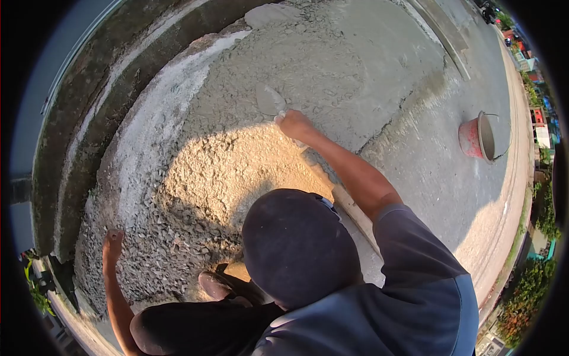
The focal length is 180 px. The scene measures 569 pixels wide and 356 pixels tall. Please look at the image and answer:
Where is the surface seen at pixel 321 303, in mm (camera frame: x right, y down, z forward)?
(48, 177, 228)

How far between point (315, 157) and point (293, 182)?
115 millimetres

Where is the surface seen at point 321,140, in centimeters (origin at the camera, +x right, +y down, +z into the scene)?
(7.4, -10.3, 41.0)

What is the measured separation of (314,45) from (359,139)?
411mm

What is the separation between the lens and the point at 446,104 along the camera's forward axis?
2.047 feet

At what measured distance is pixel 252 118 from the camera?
1.809 ft

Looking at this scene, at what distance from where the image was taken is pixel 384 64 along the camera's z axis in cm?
57.8

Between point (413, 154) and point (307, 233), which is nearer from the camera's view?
point (307, 233)

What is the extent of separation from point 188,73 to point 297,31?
1.555ft

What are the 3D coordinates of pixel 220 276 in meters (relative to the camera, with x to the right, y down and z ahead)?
(-0.248, 0.331, 0.567)

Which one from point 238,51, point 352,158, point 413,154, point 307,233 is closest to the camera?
point 307,233

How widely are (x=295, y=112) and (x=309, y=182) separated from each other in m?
0.234

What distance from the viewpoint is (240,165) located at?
56.9cm

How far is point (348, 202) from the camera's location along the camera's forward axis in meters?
0.544

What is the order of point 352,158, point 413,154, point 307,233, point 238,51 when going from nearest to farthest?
point 307,233 < point 352,158 < point 238,51 < point 413,154

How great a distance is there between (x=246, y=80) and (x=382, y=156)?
56.3 centimetres

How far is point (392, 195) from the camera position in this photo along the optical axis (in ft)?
1.114

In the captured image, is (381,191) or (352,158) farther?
(352,158)

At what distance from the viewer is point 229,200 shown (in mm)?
571

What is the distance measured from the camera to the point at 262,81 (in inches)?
21.30

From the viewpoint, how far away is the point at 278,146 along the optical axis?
0.576 meters

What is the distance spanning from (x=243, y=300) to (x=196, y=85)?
0.801m
